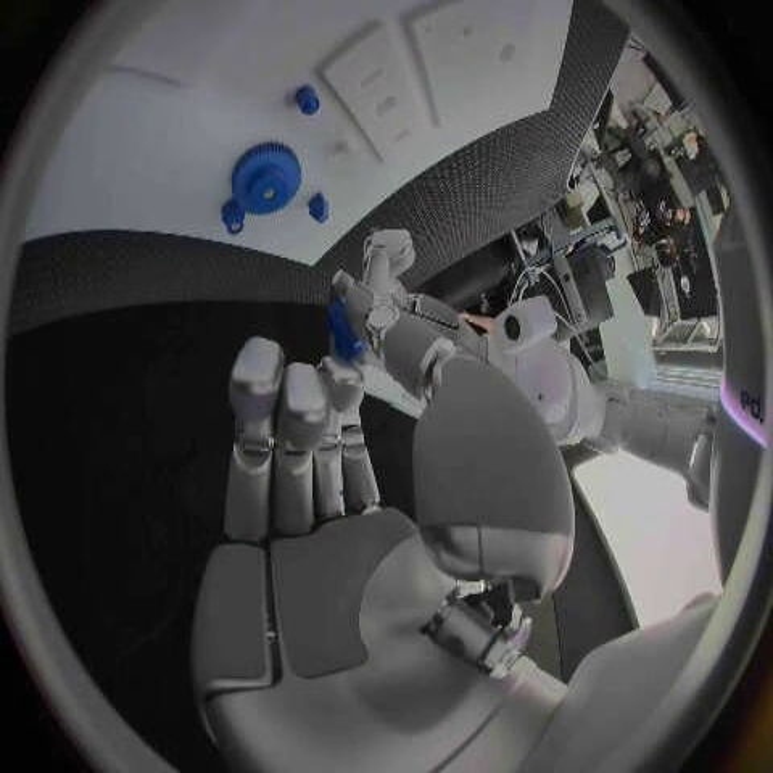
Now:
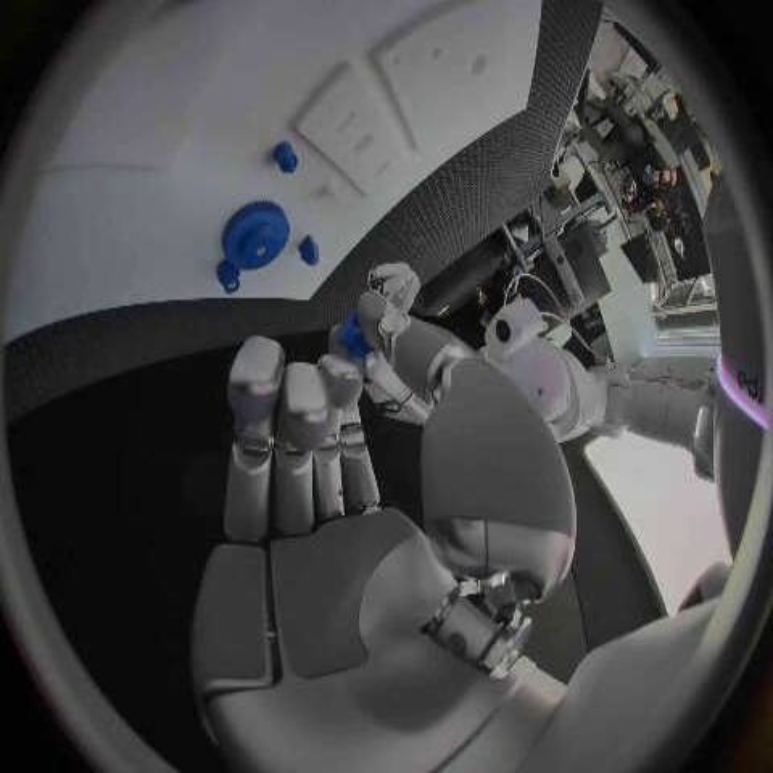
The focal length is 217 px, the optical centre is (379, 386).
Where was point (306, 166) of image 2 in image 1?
[326, 115]
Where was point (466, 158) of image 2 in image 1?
[485, 147]
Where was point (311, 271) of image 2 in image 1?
[318, 232]
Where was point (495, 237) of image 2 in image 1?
[504, 243]
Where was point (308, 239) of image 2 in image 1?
[319, 195]
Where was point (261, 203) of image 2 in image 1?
[276, 145]
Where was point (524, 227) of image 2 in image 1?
[533, 241]
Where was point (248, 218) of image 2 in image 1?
[261, 157]
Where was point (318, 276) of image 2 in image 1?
[324, 240]
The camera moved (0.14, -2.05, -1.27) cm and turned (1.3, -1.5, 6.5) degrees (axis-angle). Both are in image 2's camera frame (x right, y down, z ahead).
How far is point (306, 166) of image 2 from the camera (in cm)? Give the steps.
Same point in image 1: (326, 115)
Lens distortion: too large to triangulate
Depth ≈ 13.3 cm
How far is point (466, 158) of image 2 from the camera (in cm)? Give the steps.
Same point in image 1: (485, 147)
Lens distortion: too large to triangulate
Depth ≈ 21.2 cm
